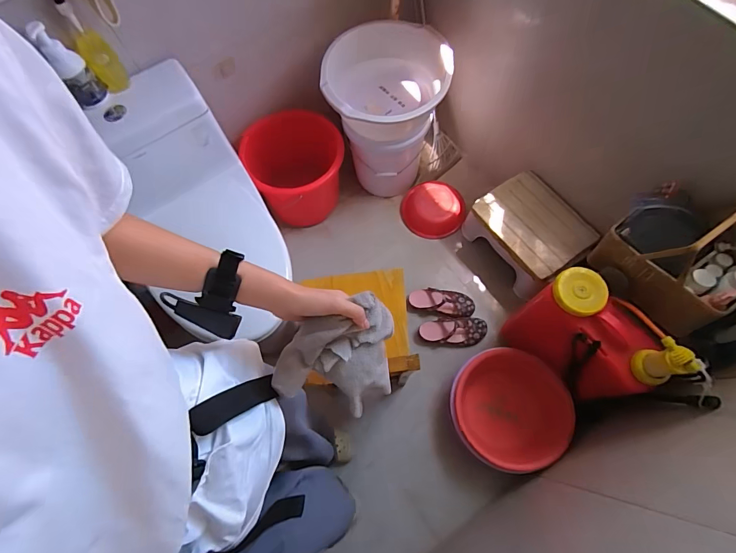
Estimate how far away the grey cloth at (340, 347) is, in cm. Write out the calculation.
Opposite edges: (358, 293), (358, 418)
True size ≈ 16.0 cm
Apparent size = 418 - 293 = 125 px
Focal length ≈ 390 px
Depth = focal length * true size / apparent size = 390 * 16.0 / 125 = 49.9 cm
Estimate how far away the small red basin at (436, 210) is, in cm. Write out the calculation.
Opposite edges: (399, 210), (465, 210)
True size ≈ 26.5 cm
Apparent size = 465 - 399 = 66 px
Depth = focal length * true size / apparent size = 390 * 26.5 / 66 = 156.6 cm
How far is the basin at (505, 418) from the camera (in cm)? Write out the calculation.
Opposite edges: (512, 348), (513, 474)
True size ≈ 37.1 cm
Apparent size = sqrt((513 - 512)^2 + (474 - 348)^2) = 126 px
Depth = focal length * true size / apparent size = 390 * 37.1 / 126 = 114.8 cm
